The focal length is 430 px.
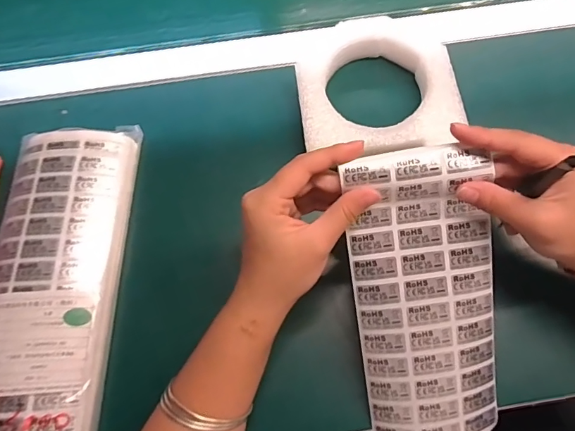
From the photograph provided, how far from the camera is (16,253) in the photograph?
390 millimetres

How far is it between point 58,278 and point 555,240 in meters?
0.377

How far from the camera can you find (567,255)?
27.4 cm

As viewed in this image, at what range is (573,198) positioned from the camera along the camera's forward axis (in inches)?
10.13

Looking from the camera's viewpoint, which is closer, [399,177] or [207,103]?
[399,177]

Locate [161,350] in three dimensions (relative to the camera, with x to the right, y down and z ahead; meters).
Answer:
(-0.108, 0.117, 0.405)

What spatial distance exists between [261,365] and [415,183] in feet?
0.551

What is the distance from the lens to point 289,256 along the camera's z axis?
0.940 feet

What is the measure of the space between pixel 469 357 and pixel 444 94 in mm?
225

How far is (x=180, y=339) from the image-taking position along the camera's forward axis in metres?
0.416

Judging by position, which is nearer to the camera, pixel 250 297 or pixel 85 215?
pixel 250 297

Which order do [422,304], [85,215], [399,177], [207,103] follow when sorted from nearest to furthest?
[399,177], [422,304], [85,215], [207,103]

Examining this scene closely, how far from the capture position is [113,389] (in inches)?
14.87

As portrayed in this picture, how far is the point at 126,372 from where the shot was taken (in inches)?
15.19

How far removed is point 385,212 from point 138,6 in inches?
40.58

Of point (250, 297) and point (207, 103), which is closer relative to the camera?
point (250, 297)

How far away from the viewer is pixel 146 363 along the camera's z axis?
0.397 meters

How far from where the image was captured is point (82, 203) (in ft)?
1.306

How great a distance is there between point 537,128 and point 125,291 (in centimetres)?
42.0

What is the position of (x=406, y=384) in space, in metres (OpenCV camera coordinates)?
(0.090, 0.125, 0.321)

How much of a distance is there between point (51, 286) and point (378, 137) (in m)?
0.296

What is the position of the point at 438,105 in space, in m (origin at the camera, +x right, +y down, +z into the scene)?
(0.139, -0.101, 0.373)

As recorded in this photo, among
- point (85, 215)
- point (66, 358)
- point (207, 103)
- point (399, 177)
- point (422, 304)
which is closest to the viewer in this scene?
point (399, 177)
